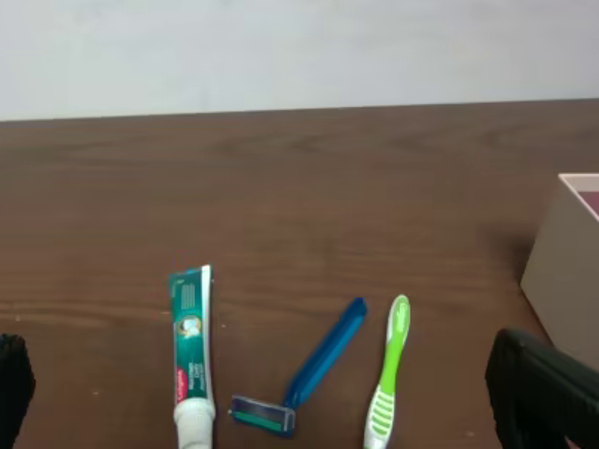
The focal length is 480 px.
Looking at this photo, which side of the Pantene tube at [189, 283] holds the toothbrush at [381, 415], right or left?
right

Starting your eye at the Pantene tube at [189, 283] in the image and moving it to the toothbrush at [381, 415], does your gaze move left or right?
right

